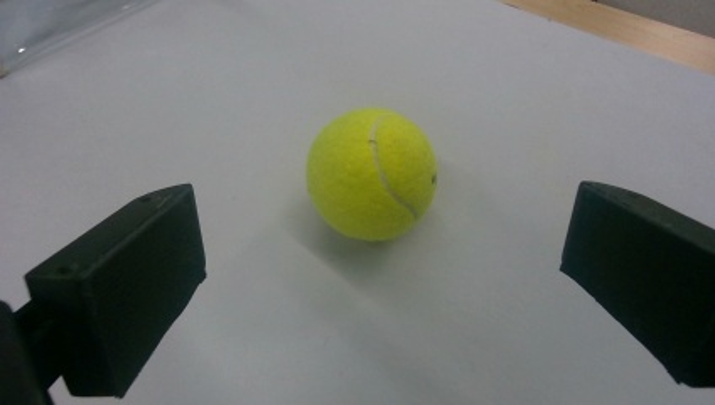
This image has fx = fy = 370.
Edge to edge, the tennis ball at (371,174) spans 2.3 inches.
